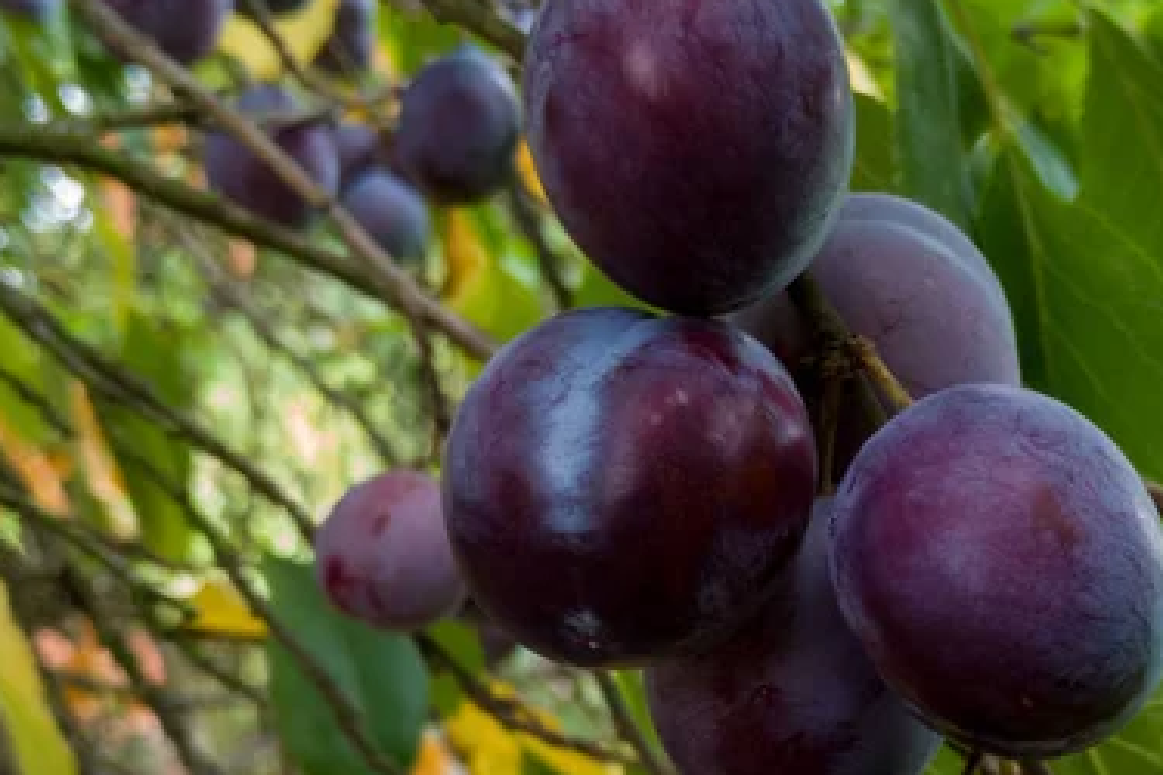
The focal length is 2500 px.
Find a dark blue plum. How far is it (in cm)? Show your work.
Pixel: (628, 485)
Opposite edges: (463, 568), (798, 395)
Span in pixels = sqrt((798 - 463)^2 + (568 - 395)^2) = 377 px
Physical span: about 3.9 cm
Depth = focal length * physical span / span in pixels = 2500 * 3.9 / 377 = 25.9 cm
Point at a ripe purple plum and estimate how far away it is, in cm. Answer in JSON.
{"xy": [690, 113], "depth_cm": 25.2}
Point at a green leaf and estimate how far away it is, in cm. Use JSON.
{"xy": [1108, 345], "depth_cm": 35.2}
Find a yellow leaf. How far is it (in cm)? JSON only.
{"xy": [23, 702], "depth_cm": 44.4}
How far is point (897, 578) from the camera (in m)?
0.247
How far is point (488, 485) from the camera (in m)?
0.260
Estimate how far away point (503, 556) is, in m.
0.260
